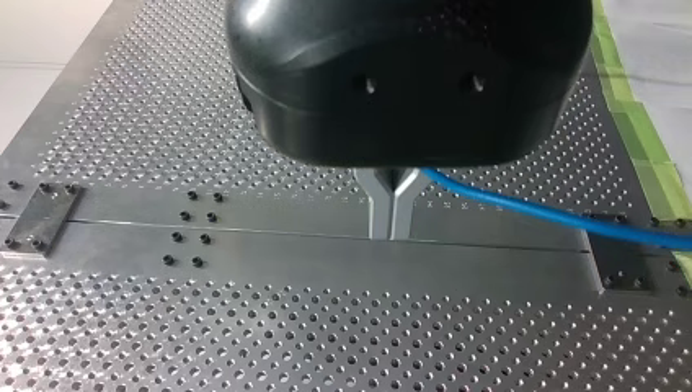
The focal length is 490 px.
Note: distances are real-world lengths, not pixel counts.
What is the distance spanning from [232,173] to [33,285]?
0.772 feet

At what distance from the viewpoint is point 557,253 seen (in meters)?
0.534

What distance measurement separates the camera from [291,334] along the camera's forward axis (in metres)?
0.474

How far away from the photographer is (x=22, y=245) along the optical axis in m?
0.525

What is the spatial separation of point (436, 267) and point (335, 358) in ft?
0.475

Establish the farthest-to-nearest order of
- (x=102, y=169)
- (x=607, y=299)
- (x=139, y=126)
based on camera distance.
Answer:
1. (x=139, y=126)
2. (x=102, y=169)
3. (x=607, y=299)

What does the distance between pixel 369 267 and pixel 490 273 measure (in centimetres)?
12.6

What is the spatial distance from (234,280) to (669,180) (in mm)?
526

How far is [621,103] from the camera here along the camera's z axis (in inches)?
27.43

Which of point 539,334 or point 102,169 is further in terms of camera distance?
point 102,169

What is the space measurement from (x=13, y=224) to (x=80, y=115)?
7.33 inches

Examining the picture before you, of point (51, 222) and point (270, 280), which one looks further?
point (51, 222)

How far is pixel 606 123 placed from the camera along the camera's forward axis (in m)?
0.671

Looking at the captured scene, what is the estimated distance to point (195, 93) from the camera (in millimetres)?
699

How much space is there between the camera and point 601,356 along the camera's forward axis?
461mm

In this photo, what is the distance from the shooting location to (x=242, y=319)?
479mm

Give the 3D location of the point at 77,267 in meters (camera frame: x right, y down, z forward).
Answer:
(-0.283, 0.057, 0.514)

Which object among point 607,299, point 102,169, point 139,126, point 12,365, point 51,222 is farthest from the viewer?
point 139,126

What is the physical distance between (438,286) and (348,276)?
0.302ft

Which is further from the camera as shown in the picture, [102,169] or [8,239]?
[102,169]

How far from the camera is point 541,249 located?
0.538 meters

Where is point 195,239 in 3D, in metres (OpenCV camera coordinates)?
(-0.170, 0.030, 0.538)

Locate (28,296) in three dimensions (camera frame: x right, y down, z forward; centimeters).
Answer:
(-32.0, 8.4, 49.2)
